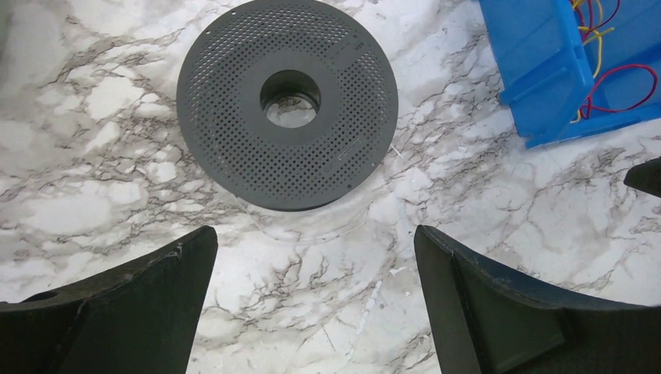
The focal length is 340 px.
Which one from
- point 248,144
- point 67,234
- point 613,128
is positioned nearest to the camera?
point 248,144

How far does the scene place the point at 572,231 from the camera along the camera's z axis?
0.391 metres

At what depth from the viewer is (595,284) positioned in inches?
15.24

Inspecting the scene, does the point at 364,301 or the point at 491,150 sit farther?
the point at 491,150

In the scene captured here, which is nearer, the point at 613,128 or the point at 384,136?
the point at 384,136

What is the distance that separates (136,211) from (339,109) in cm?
23.1

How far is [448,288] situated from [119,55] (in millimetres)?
406

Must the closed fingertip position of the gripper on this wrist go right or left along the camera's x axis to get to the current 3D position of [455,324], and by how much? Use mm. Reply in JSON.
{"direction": "right", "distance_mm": 45}

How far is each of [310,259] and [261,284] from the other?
0.185 ft

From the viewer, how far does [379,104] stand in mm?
312

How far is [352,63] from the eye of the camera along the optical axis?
31.3cm

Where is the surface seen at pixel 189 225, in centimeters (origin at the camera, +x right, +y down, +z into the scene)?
(-14.9, 3.6, 34.7)

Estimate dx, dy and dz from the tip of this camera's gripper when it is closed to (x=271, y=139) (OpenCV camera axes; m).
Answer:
(-0.047, -0.064, 0.148)

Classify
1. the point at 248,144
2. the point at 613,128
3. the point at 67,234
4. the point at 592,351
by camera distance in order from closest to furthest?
1. the point at 592,351
2. the point at 248,144
3. the point at 67,234
4. the point at 613,128

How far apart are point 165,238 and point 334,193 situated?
7.21 inches

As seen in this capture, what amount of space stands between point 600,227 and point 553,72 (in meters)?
0.207

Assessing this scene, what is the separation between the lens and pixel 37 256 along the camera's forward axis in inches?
12.93

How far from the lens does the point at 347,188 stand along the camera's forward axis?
30.1cm

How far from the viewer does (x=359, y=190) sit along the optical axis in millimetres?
369

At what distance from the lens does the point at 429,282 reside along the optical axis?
130mm

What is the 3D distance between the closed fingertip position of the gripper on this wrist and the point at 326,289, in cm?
22.2

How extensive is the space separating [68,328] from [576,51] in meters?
0.380

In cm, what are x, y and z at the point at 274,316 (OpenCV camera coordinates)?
(-6.1, 12.9, 34.6)

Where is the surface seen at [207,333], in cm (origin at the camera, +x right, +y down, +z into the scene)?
(-12.7, 14.3, 33.8)

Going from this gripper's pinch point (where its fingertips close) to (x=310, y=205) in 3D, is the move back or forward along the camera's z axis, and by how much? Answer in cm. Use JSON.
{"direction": "forward", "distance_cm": 14.7}

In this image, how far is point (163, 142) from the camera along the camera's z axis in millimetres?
353

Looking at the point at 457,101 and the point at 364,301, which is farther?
the point at 457,101
